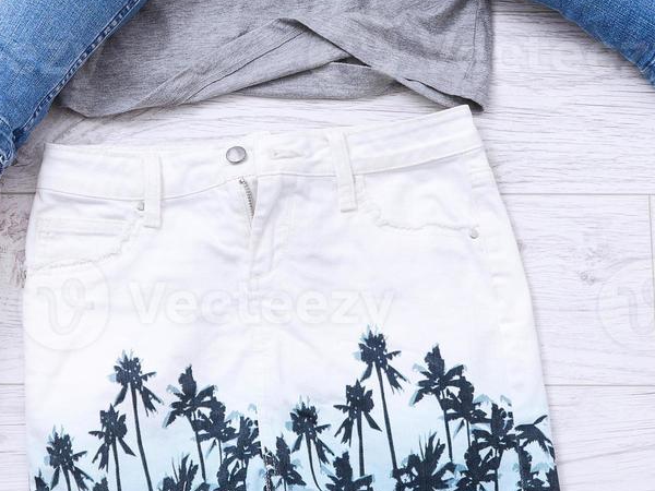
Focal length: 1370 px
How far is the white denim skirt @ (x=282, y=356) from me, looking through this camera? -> Around 113.1 cm
